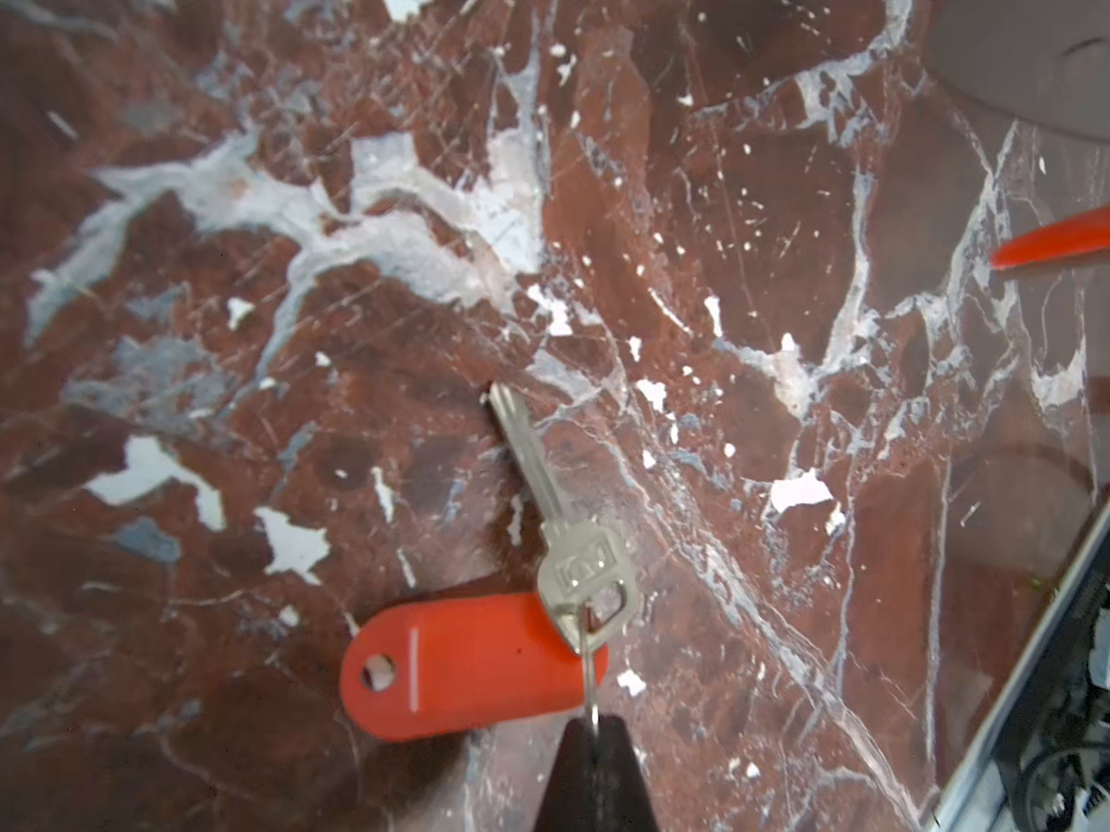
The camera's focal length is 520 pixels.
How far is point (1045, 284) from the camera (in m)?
0.236
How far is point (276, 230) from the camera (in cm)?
8.8
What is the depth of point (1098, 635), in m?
0.250
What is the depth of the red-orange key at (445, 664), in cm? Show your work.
Physical size ≈ 4.1 cm
Endpoints: (341, 682), (567, 645)
Size in pixels = √((567 − 341)² + (682 − 645)²) = 229 px
Distance from the camera = focal length × physical size ÷ size in pixels = 520 × 4.1 ÷ 229 = 9.3 cm
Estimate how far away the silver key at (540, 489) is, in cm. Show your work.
Physical size ≈ 5.4 cm
Endpoints: (490, 389), (613, 634)
Size in pixels = √((613 − 490)² + (634 − 389)²) = 274 px
Distance from the camera = focal length × physical size ÷ size in pixels = 520 × 5.4 ÷ 274 = 10.2 cm
